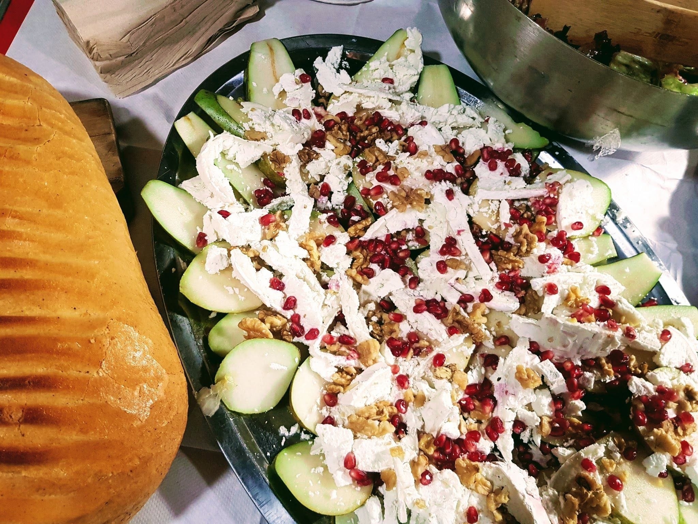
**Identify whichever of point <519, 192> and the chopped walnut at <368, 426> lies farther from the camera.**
Point <519, 192>

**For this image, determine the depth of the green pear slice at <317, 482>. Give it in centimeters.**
Around 39.8 centimeters

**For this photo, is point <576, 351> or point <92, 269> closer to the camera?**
Point <92, 269>

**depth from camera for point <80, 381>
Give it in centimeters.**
Around 33.3 centimeters

